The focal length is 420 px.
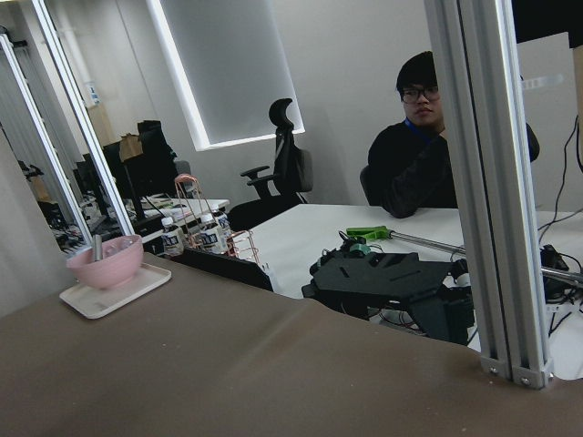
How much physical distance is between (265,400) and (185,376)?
16.4cm

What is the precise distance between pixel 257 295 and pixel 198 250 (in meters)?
0.292

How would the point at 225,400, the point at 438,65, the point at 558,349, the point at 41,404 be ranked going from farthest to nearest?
1. the point at 41,404
2. the point at 558,349
3. the point at 225,400
4. the point at 438,65

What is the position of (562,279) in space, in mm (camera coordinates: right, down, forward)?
(451, 105, 702)

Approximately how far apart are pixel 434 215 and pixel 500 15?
941mm

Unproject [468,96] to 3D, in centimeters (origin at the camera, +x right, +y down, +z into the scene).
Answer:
(15.6, -10.7, 37.3)

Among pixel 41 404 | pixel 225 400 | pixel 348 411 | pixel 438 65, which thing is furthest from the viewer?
pixel 41 404

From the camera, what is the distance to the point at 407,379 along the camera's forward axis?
0.511 m

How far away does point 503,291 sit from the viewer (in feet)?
1.390

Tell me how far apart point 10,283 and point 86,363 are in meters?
1.138

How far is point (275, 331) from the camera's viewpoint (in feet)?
2.267

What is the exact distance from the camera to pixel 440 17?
0.368m

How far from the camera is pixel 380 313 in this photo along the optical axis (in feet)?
2.458

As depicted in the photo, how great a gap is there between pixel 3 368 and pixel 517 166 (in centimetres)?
98.3

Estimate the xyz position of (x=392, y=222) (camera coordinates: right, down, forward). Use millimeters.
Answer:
(303, 17, 1281)

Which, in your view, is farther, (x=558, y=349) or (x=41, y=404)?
(x=41, y=404)

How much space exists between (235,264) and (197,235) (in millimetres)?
248

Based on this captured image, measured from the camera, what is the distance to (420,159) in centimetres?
118.5

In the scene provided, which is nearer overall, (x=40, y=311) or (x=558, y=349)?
(x=558, y=349)

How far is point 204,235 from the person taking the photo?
1.128 m

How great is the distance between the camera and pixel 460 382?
481 millimetres

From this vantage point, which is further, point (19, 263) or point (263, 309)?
point (19, 263)

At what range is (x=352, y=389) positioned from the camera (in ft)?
1.711
